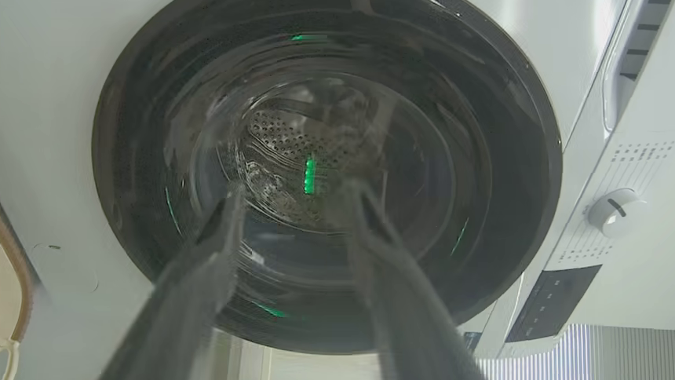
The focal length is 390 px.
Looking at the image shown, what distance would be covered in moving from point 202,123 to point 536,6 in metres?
0.337

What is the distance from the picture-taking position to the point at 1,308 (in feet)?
1.370

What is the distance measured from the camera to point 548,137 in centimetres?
36.4

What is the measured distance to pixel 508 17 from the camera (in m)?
0.337

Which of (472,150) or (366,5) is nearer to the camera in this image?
(366,5)

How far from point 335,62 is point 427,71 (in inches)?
3.32

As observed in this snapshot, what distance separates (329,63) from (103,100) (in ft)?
0.799

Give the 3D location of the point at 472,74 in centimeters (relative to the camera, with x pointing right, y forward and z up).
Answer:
(11.5, 33.4, 9.9)

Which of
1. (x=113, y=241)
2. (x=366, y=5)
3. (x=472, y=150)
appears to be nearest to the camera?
(x=366, y=5)

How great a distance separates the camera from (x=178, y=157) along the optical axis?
0.423m

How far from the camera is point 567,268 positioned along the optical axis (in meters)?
0.547

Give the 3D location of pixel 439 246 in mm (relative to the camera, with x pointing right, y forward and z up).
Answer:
(121, 480, -68)

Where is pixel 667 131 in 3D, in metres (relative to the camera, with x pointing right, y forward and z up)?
(0.346, 0.419, 0.062)

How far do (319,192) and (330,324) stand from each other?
0.578 feet

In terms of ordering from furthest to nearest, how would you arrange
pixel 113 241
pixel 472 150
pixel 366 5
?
pixel 113 241
pixel 472 150
pixel 366 5

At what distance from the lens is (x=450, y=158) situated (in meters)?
0.413

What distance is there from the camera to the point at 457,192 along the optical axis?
43.6 cm

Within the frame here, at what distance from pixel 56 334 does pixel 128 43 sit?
0.564m

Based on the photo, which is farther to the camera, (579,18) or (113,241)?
(113,241)

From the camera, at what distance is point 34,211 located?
50.8 centimetres

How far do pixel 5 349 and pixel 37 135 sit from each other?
25.6cm

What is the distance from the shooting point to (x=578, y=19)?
342 mm

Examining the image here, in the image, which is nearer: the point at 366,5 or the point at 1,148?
the point at 366,5
